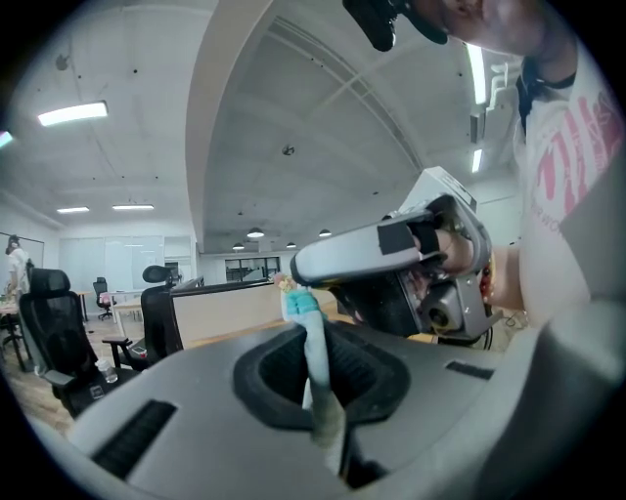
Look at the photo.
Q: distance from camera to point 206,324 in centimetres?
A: approximately 60.5 centimeters
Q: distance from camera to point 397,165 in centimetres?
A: approximately 357.0 centimeters
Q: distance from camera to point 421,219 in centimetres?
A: approximately 9.0 centimeters
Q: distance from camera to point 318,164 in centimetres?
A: approximately 333.1 centimeters
